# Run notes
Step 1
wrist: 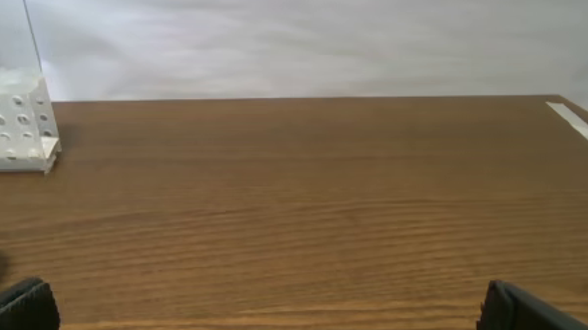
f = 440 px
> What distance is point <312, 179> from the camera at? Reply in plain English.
It's roughly 0.463 m from the lens.
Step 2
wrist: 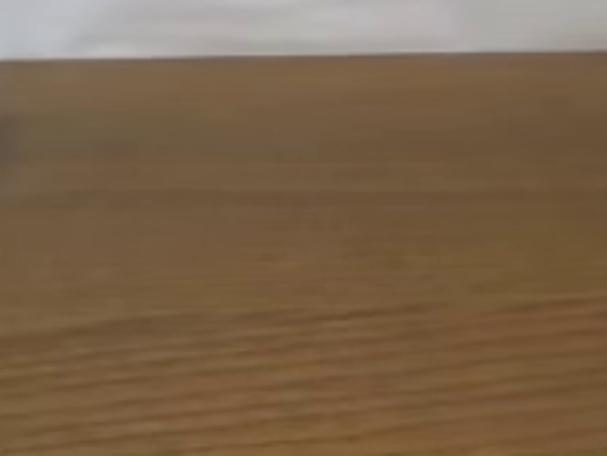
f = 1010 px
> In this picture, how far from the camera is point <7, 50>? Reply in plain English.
Approximately 0.635 m.
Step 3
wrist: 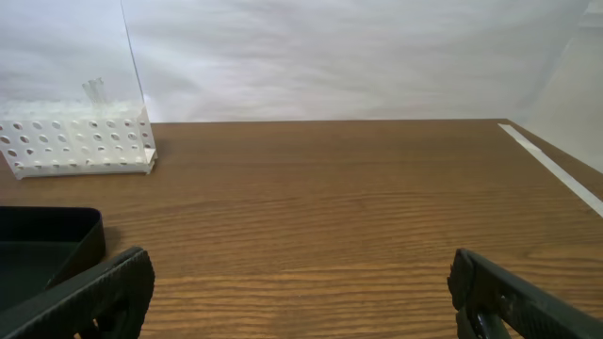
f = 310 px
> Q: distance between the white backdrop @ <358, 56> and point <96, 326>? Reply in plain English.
It comes to 0.587 m.
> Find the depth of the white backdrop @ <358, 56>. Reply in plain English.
Around 0.579 m.
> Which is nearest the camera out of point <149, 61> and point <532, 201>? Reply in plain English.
Point <532, 201>, I think.
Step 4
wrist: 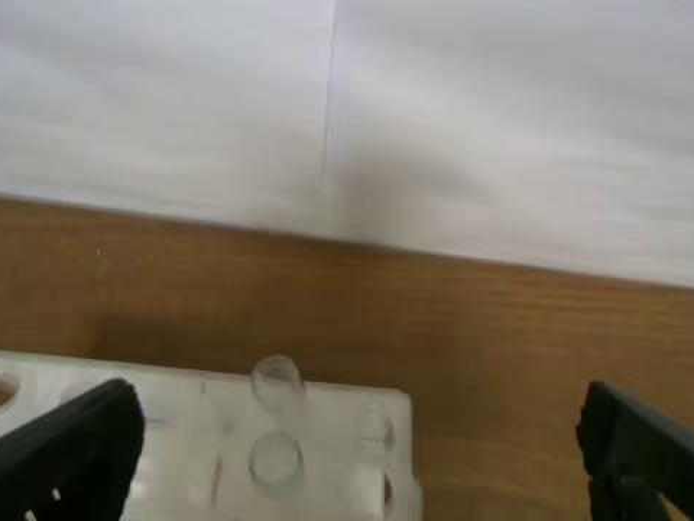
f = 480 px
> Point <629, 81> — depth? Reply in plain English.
Point <629, 81> sits about 0.229 m away.
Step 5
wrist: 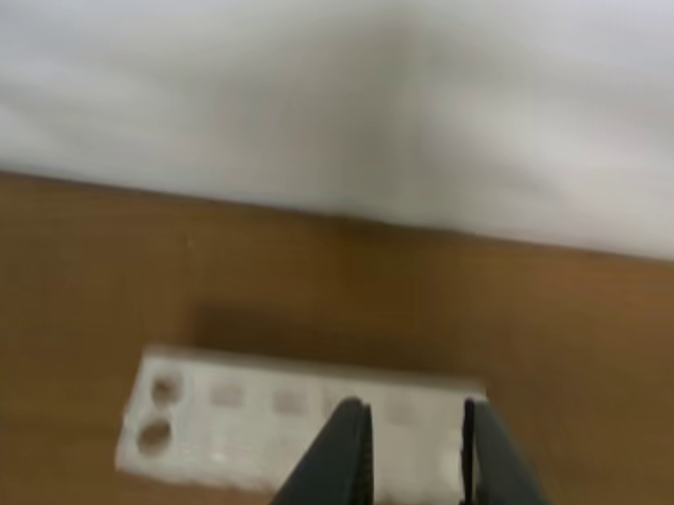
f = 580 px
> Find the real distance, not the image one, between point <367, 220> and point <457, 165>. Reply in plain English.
It's about 0.094 m.
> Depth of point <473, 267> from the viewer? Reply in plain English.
Close to 0.424 m.
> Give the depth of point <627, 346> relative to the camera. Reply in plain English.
I'd estimate 0.394 m.
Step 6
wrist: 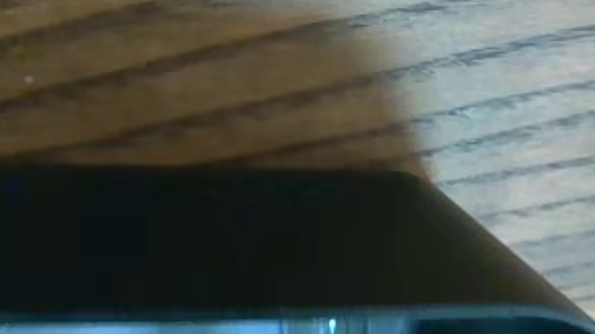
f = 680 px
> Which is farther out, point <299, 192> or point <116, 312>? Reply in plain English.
I think point <299, 192>.
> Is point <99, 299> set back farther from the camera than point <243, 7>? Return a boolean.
false
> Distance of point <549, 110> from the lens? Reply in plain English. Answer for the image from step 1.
Roughly 0.668 m.
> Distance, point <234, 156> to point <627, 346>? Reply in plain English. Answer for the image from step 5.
Somewhere around 0.310 m.
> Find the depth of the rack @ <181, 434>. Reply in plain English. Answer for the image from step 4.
About 0.187 m from the camera.
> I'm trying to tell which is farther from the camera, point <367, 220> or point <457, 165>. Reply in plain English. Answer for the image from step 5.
It would be point <367, 220>.
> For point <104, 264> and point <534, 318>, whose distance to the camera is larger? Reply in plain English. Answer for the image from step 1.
point <104, 264>
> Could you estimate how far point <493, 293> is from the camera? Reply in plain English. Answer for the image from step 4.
Point <493, 293> sits about 0.343 m away.
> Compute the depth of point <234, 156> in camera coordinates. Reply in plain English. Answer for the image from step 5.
Around 0.403 m.
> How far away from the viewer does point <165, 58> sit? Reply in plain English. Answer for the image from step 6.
0.101 m from the camera.
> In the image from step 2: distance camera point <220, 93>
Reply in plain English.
It's roughly 0.590 m from the lens.
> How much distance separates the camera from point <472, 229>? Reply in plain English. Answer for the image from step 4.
That's 0.333 m.
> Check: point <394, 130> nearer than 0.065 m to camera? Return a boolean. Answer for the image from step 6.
false
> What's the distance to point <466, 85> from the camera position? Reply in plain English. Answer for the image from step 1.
Estimated at 0.686 m.
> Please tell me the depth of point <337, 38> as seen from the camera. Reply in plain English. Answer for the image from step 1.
Point <337, 38> sits about 0.609 m away.
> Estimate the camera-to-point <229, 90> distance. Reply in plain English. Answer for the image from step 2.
Looks like 0.590 m.
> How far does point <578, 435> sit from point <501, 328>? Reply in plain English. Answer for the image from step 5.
Straight line: 0.089 m.
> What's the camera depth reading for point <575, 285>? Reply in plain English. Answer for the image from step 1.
Looks like 0.358 m.
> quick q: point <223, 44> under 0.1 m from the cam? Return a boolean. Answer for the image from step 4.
false
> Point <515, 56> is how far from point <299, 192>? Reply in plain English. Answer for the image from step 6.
My estimate is 0.041 m.
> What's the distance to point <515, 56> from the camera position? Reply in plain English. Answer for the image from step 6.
Looks like 0.115 m.
